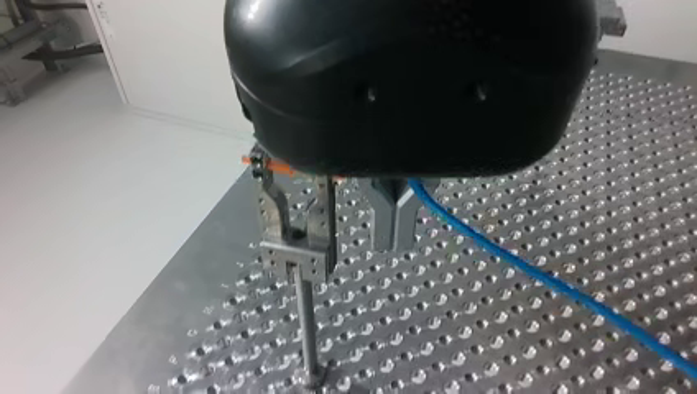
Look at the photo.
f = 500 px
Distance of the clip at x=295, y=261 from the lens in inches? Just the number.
8.5
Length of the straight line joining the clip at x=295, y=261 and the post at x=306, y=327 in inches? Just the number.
2.3
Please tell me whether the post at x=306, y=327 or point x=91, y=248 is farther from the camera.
point x=91, y=248
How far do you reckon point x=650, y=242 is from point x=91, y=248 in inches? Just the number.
49.6
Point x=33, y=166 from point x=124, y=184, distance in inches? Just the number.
11.8
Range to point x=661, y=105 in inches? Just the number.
20.6
